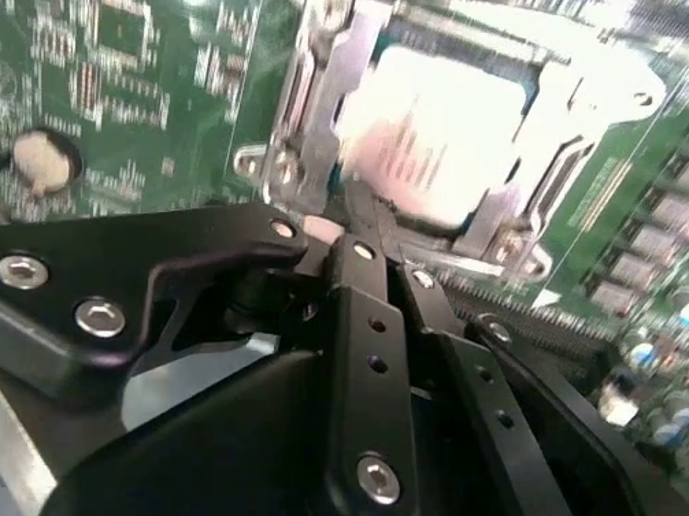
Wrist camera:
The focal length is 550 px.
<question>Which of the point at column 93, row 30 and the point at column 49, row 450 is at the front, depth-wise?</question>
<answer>The point at column 49, row 450.</answer>
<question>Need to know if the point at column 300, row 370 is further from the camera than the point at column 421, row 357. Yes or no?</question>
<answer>No.</answer>
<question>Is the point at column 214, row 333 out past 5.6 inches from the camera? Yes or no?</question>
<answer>No.</answer>
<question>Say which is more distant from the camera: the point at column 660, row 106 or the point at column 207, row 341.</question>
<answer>The point at column 660, row 106.</answer>
